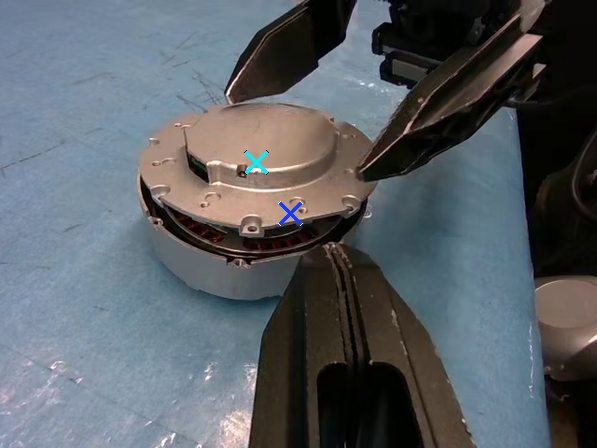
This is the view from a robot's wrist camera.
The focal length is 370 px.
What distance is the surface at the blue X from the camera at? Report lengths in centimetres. 11.9
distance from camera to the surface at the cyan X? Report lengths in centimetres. 12.5
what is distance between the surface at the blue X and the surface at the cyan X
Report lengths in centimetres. 2.1
